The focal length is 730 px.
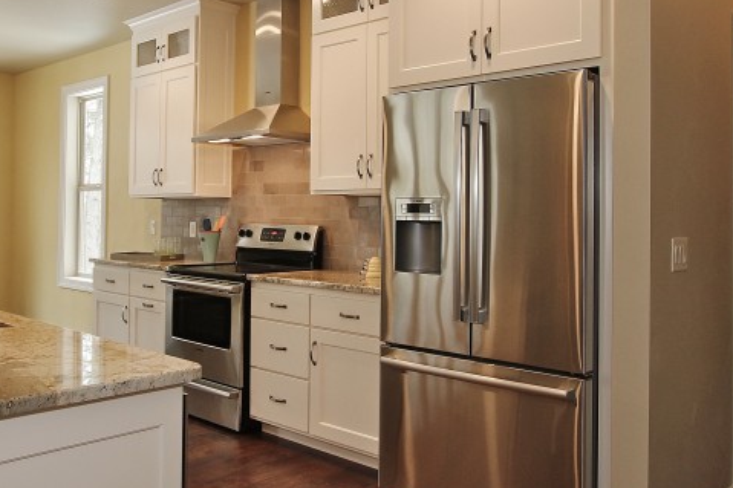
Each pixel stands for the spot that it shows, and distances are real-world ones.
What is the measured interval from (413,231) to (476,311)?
417 mm

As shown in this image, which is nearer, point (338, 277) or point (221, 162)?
point (338, 277)

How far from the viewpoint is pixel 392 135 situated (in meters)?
3.01

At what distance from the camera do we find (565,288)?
8.46 feet

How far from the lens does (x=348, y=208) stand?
167 inches

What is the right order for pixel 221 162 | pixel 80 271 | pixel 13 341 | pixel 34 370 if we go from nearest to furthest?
pixel 34 370
pixel 13 341
pixel 221 162
pixel 80 271

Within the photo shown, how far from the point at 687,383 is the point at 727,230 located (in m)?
0.70

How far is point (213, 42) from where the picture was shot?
476cm

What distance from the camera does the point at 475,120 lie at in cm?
275

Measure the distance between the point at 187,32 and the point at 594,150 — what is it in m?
3.19

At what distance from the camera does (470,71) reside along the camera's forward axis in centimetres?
287

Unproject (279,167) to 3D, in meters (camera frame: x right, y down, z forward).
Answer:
(-0.58, -0.50, 4.66)

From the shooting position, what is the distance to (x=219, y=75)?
4.78 m

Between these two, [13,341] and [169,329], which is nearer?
[13,341]

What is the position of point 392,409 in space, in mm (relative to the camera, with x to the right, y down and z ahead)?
(92, 667, 3048)

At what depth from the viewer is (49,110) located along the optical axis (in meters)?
6.67

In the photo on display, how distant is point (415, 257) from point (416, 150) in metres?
0.43

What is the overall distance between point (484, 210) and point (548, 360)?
1.87 feet

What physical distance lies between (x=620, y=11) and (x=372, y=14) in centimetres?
145

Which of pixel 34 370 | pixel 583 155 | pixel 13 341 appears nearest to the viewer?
pixel 34 370

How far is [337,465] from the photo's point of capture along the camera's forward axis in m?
3.59

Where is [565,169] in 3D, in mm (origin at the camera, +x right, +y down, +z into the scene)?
(664, -261, 2549)
